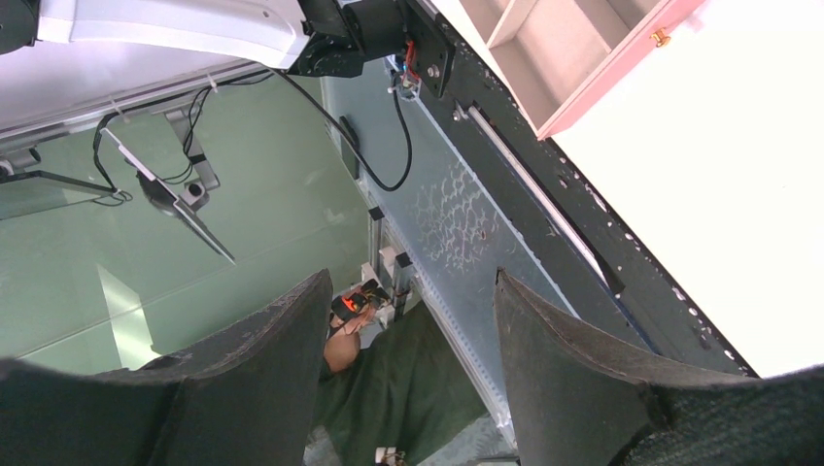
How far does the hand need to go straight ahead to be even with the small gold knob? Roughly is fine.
Roughly 14 centimeters
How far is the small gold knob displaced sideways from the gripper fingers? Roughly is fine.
13 centimeters to the right
